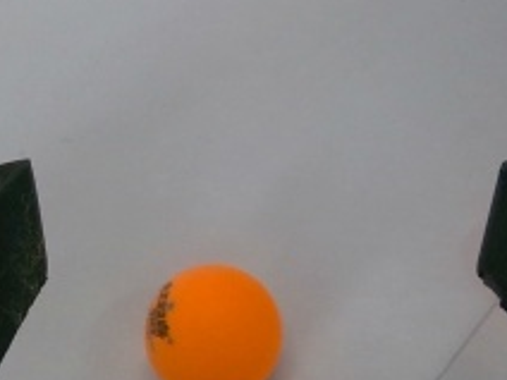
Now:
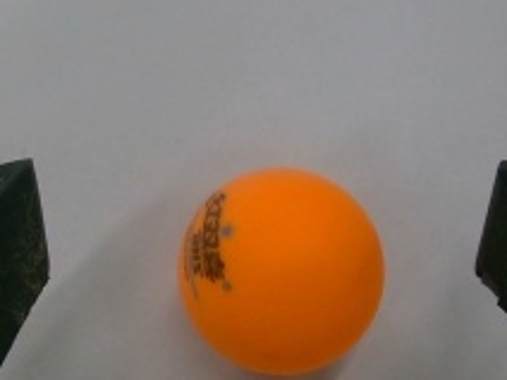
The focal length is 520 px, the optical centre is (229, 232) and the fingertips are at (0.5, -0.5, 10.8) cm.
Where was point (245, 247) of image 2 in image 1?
[183, 314]
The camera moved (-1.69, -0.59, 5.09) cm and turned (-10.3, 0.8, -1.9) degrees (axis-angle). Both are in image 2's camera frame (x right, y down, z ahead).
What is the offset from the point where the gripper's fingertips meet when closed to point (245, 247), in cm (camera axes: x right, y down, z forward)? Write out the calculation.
Match in image 1: (183, 314)
Lens distortion: small
With the camera's turn undone = (183, 314) rotated by (10.3, -0.8, 1.9) degrees = (175, 218)
Disparity in x = 175 − 245 = -70 px
Pixels from centre = 175 − 229 = -54 px
Depth = (focal length × move right − pixels from centre × move ahead) ÷ disparity = (520 × (-1.69) − (-54) × 5.09) ÷ (-70) = (-878.8 − (-274.86)) ÷ (-70) = -603.94 ÷ (-70) = 8.6 cm
Right of the camera = (x − centre x) × depth ÷ focal length = (245 − 229) × 8.6 ÷ 520 = 0.3 cm
Down from the camera = (y − centre y) × depth ÷ focal length = (247 − 232) × 8.6 ÷ 520 = 0.2 cm
Offset = (right, down, depth) − fingertips = (0.3, 0.2, 8.6) − (0.5, -0.5, 10.8) = (-0.2, 0.7, -2.2) cm
Between the fingers? yes
